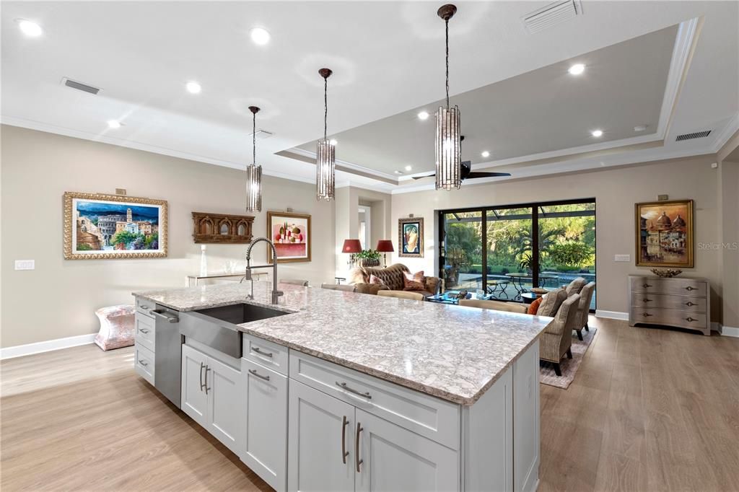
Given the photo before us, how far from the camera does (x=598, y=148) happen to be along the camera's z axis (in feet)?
17.4

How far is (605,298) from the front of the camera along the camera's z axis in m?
5.75

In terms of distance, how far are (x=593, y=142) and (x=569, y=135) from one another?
0.65 meters

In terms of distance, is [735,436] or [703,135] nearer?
[735,436]

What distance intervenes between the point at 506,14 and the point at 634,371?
3.61 m

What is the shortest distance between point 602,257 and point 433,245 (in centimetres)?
338

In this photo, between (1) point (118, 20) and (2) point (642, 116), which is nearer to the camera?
(1) point (118, 20)

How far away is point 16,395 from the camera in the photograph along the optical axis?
9.40 feet

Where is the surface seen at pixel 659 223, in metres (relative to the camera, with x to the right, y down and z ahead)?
(4.66, -0.35, 5.23)

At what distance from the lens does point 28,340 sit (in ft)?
12.7

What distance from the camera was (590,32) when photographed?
6.99 ft

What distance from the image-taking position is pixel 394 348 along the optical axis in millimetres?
1457

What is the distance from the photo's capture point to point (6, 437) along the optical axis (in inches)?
89.7

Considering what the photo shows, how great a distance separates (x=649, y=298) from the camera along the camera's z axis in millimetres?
5062

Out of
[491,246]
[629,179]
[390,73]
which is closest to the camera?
[390,73]

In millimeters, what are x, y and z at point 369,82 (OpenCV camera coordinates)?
(3, -1434, 2855)

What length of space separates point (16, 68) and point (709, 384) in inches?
263

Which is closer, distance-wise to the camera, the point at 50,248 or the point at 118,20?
the point at 118,20

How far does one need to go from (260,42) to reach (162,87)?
4.27 ft

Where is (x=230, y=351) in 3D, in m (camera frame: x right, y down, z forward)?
(-0.79, 0.60, 1.85)

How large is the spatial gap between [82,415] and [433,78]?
3.93m

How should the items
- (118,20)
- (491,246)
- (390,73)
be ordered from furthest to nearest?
(491,246), (390,73), (118,20)

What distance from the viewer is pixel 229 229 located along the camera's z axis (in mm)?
5656
